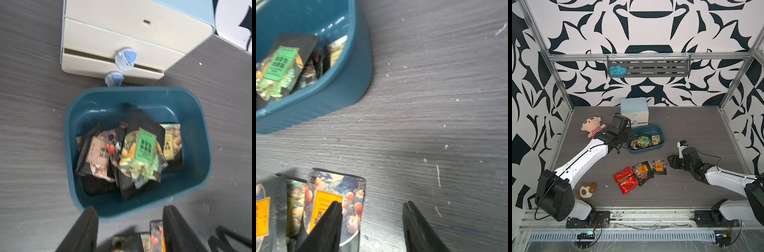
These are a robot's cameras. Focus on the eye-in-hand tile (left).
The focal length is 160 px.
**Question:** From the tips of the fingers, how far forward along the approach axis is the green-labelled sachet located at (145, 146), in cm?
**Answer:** 15.3 centimeters

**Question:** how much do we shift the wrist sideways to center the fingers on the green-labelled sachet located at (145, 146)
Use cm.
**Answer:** Right by 3.0 centimeters

